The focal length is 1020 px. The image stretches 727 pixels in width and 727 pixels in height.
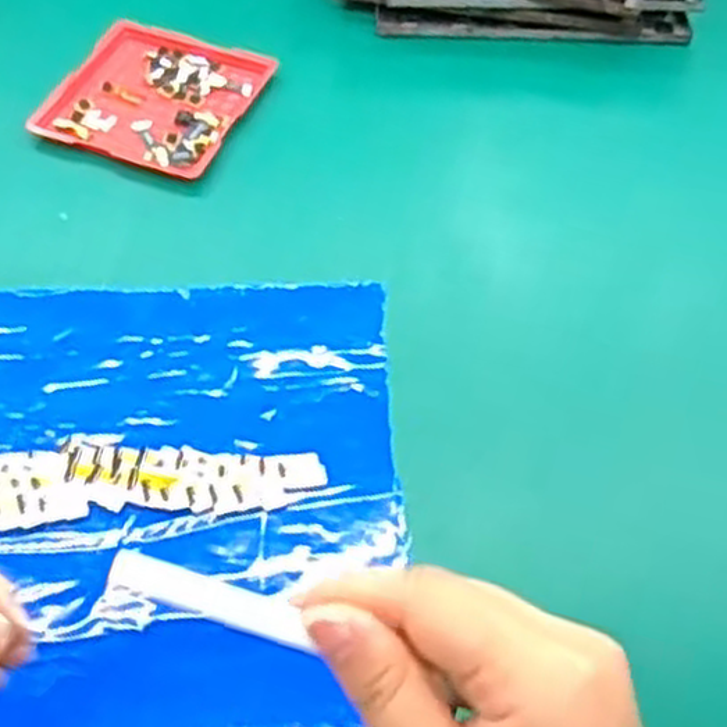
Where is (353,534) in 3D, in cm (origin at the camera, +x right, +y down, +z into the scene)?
(-0.4, 6.4, 39.2)

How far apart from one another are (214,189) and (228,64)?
94 mm

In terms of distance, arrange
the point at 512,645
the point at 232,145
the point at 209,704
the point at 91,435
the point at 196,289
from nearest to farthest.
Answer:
the point at 512,645, the point at 209,704, the point at 91,435, the point at 196,289, the point at 232,145

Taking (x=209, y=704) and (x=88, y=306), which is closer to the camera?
(x=209, y=704)

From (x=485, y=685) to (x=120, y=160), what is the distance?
1.184ft

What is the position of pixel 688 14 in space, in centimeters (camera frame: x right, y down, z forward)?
(18.7, -20.1, 58.3)

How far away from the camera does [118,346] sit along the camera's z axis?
0.44 meters

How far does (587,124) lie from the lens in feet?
1.79

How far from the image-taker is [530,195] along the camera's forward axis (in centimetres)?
50.8

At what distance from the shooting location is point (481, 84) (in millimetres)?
571

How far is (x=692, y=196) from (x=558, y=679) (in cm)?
33.0

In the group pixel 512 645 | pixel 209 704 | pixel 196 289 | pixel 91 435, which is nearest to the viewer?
pixel 512 645

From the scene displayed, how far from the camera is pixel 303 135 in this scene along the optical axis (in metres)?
0.53

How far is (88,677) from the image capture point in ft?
1.18

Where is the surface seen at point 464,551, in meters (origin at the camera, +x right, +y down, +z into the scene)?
(0.039, 0.072, 0.398)

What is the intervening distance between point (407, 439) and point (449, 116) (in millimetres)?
213

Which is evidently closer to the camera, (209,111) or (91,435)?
(91,435)

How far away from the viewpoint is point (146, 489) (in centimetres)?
40.0

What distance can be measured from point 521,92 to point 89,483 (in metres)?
0.32

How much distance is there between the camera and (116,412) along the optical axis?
424 millimetres

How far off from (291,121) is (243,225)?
80 mm

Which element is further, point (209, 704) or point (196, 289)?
point (196, 289)

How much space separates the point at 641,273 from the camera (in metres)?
0.47
